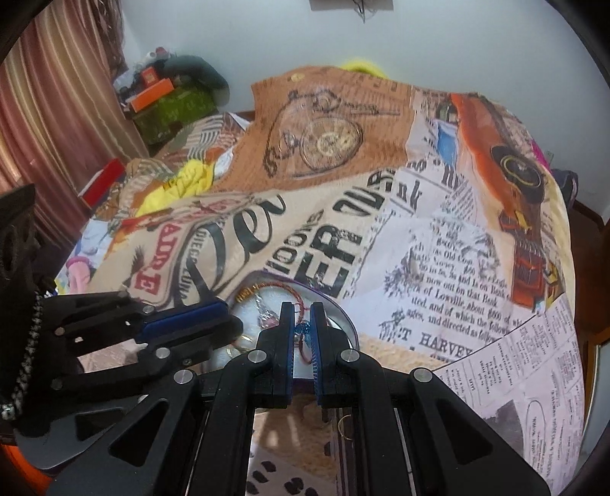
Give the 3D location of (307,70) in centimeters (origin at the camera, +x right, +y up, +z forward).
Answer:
(2.5, 47.3, 47.8)

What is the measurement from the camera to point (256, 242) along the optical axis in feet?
0.835

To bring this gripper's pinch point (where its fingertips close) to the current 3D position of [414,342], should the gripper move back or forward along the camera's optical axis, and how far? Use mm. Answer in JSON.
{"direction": "forward", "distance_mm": 19}

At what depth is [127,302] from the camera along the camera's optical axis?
11.6cm

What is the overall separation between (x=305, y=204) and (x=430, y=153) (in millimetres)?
240

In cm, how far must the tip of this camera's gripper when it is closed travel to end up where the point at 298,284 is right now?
4.0

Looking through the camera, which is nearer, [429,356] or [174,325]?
[174,325]

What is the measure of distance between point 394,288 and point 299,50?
4.490 ft

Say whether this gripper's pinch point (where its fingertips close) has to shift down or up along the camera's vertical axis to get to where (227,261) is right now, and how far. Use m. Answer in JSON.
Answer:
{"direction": "up", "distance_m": 0.027}

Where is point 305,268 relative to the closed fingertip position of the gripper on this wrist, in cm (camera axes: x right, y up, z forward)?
(0.6, 2.2, 7.2)

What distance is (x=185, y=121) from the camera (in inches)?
48.18

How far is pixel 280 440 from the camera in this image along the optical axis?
118 mm

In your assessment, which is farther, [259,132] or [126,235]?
[259,132]

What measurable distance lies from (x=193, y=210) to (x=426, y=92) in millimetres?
662

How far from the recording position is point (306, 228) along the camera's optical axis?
223 millimetres

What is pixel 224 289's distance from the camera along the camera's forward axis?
0.209m

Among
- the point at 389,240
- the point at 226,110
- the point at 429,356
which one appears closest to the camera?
the point at 429,356

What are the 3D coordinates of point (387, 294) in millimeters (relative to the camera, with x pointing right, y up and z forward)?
(71, -34, 176)

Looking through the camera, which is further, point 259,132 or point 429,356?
point 259,132

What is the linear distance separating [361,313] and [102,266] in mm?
373

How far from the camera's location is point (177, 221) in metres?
0.280

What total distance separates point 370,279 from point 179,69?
5.155 feet

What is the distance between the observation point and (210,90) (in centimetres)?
128.9

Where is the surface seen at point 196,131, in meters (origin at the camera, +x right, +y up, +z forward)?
(-0.448, 0.539, 0.878)

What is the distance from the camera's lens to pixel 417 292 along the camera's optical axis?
0.554 ft

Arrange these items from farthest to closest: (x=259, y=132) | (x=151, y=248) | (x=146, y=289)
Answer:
(x=259, y=132) > (x=151, y=248) > (x=146, y=289)

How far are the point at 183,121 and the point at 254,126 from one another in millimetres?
1072
